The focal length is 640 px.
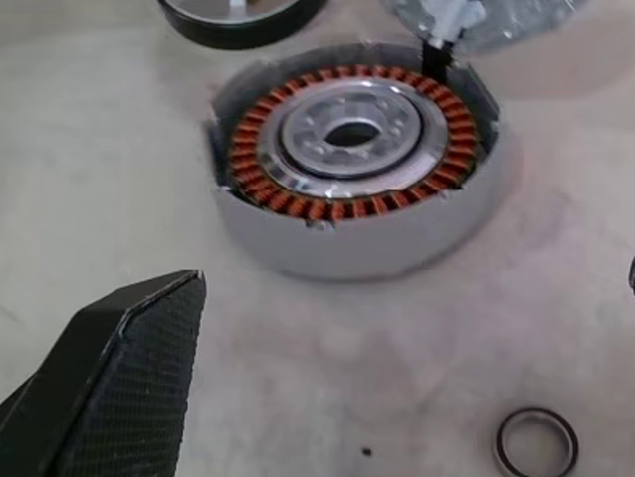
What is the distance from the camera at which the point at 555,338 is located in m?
0.172

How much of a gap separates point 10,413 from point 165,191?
0.582 ft

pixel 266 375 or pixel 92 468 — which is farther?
pixel 266 375

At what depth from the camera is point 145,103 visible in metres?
0.274

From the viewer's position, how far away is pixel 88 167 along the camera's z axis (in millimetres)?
252

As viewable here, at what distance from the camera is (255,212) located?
0.183m

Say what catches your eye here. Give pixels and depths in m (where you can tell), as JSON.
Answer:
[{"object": "motor housing", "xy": [356, 171], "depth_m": 0.189}, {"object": "small metal ring", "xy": [534, 447]}]

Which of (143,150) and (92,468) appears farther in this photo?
(143,150)

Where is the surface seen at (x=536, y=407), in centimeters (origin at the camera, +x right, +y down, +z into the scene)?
(5.7, 4.3, 15.9)

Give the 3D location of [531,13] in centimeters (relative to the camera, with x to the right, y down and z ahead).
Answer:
(6.5, -6.8, 18.8)

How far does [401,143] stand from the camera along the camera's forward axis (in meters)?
0.193

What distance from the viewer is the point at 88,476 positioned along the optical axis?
0.212ft

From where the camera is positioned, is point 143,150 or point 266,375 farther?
point 143,150

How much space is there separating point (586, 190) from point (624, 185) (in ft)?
0.042

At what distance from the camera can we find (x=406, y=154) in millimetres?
190

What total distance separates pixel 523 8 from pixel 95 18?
8.79 inches

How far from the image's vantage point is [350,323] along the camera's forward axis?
0.187 m
